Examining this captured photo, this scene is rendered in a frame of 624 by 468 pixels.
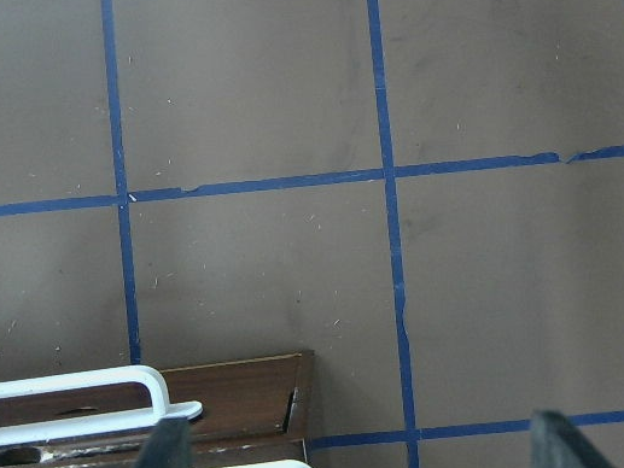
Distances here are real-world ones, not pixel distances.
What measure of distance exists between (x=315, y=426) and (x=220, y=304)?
14.1 cm

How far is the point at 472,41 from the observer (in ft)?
1.654

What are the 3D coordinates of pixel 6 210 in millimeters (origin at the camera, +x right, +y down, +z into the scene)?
(-281, -22, 515)

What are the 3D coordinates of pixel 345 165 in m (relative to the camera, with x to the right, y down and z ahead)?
(0.031, -0.062, 0.509)

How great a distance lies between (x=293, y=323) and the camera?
0.512m

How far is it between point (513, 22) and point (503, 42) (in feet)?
0.067

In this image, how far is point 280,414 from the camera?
35.2 cm

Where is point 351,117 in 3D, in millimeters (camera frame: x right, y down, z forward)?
(36, -106, 508)

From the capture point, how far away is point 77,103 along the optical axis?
1.679ft

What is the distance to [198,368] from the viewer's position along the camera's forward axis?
1.666 feet

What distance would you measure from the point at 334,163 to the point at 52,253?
10.70 inches

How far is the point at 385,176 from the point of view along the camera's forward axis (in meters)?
0.508

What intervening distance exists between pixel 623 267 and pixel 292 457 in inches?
14.50

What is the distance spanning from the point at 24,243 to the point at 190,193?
0.522 ft

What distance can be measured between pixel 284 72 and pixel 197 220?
0.156m

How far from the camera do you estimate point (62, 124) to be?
51.2 centimetres

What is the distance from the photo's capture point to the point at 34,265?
20.30 inches

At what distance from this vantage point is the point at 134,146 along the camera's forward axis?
512 mm
